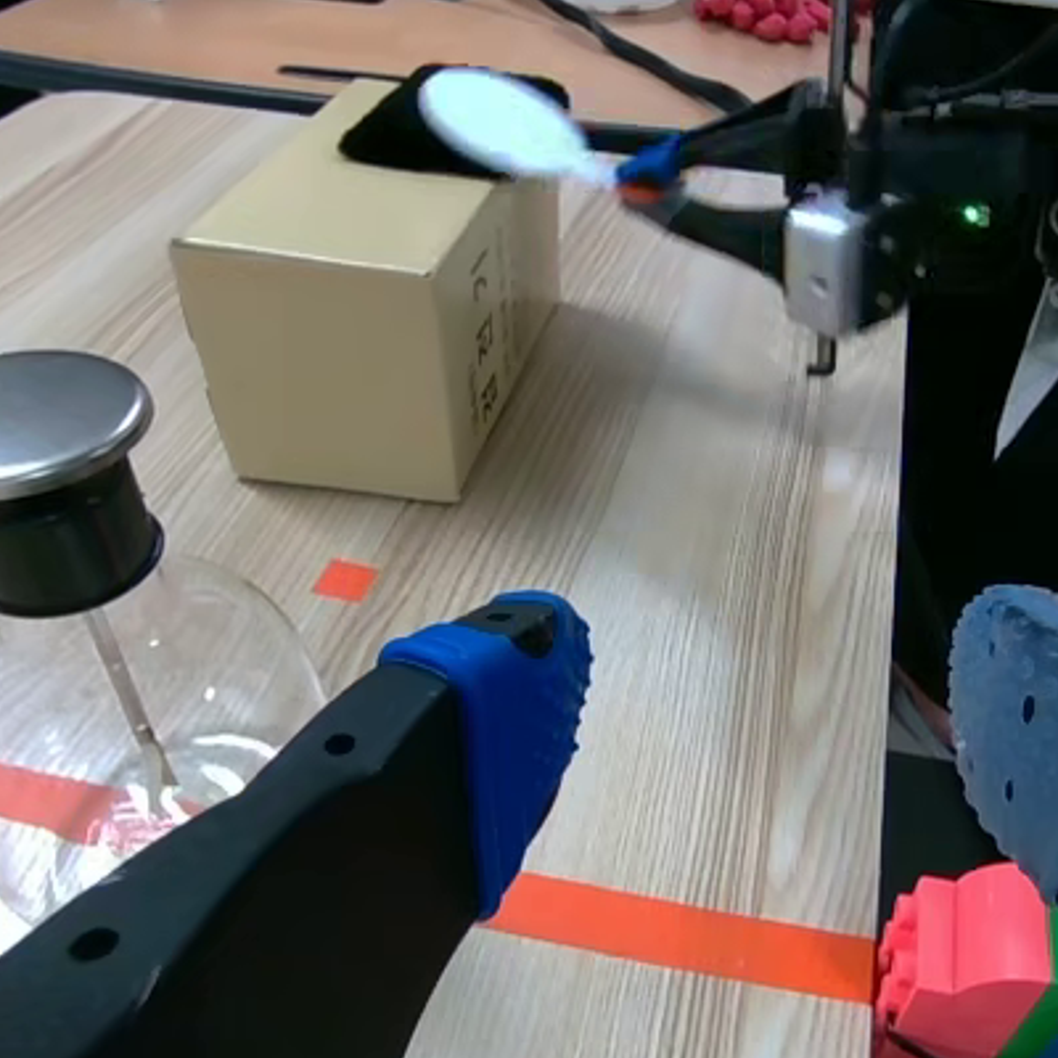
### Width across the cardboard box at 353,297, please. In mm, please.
141 millimetres

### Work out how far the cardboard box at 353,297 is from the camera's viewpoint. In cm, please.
36.8 centimetres

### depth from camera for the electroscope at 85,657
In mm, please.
231 millimetres

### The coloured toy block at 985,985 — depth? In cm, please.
25.3 centimetres

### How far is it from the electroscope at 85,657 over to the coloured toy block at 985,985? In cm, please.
22.4 centimetres

